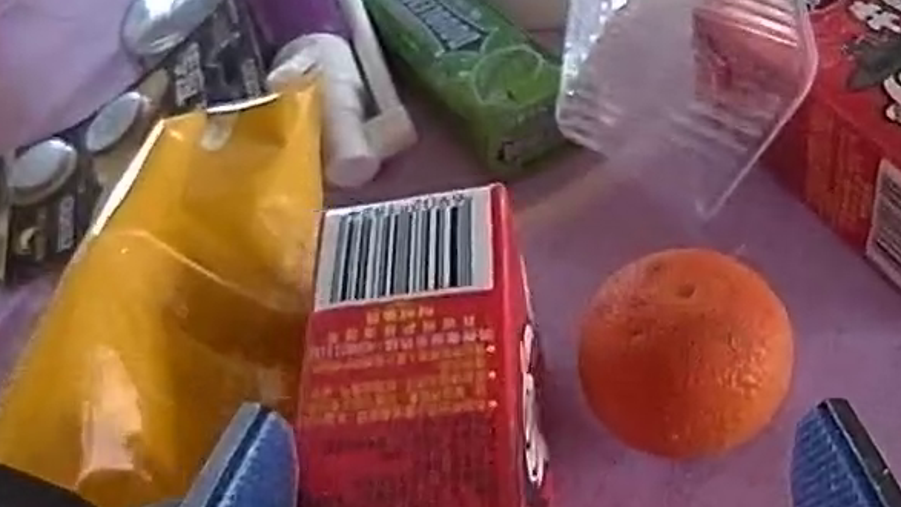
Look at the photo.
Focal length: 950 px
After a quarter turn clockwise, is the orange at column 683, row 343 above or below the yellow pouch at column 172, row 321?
below
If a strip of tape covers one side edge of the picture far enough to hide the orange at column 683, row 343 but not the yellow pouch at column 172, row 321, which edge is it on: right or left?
right
